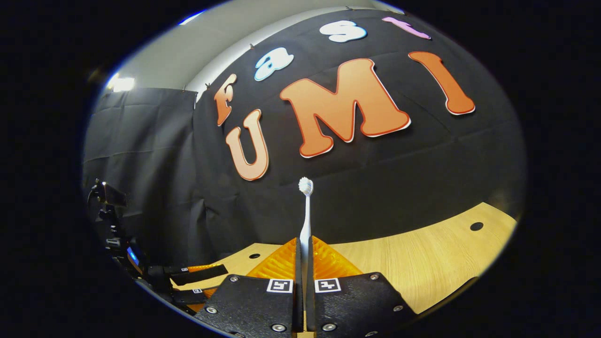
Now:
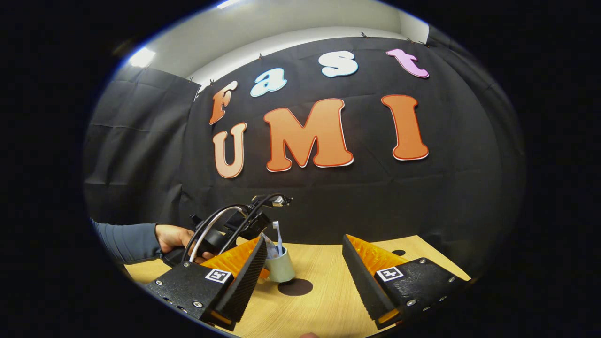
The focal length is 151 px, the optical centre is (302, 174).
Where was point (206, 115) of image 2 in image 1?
[211, 118]
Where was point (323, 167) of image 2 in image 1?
[376, 137]
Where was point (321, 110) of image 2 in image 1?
[349, 71]
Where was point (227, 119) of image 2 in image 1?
[236, 114]
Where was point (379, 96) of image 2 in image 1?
[404, 53]
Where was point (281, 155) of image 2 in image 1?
[315, 134]
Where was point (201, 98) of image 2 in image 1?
[202, 103]
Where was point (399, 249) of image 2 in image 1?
[476, 222]
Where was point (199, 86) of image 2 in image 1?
[196, 93]
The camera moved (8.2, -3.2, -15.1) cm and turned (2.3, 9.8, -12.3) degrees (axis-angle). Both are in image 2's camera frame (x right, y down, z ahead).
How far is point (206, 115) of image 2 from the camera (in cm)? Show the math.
Same point in image 1: (211, 118)
Lens distortion: too large to triangulate
Depth ≈ 83.8 cm
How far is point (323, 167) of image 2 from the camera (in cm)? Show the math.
Same point in image 1: (376, 137)
Lens distortion: too large to triangulate
Depth ≈ 54.9 cm
